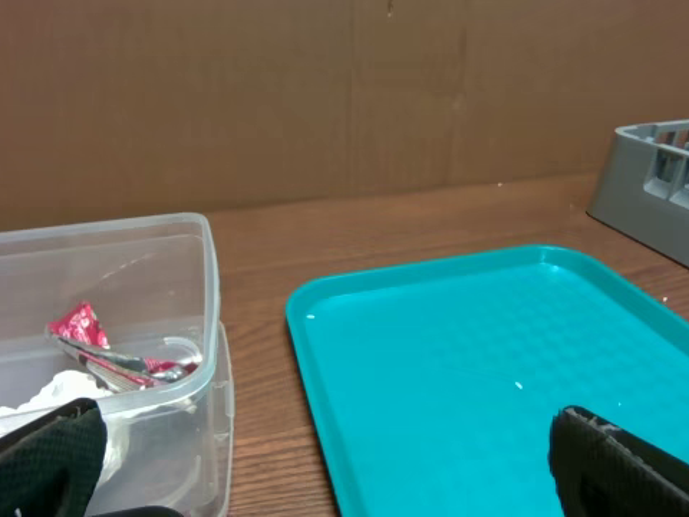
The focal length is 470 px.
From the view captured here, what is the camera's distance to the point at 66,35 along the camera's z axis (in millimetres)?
468

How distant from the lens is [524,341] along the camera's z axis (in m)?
0.374

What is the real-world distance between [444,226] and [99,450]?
0.505 metres

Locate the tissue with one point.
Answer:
(35, 399)

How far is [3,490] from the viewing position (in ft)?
0.214

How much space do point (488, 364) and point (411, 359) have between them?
0.188 ft

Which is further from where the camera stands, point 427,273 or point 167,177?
point 167,177

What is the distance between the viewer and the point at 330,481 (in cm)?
26.8

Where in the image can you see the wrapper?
(85, 331)

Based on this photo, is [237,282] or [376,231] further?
[376,231]

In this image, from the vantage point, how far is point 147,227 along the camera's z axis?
1.074ft

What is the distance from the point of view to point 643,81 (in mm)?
663

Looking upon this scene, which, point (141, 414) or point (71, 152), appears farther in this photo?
point (71, 152)

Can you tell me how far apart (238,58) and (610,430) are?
1.750 ft

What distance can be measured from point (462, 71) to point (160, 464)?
558 mm

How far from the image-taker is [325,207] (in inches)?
24.01

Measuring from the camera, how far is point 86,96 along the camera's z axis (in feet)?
1.641

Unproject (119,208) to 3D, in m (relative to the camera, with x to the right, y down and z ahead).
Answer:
(-0.280, -0.062, 0.571)

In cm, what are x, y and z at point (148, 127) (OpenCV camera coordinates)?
(-22.7, -15.2, 53.1)
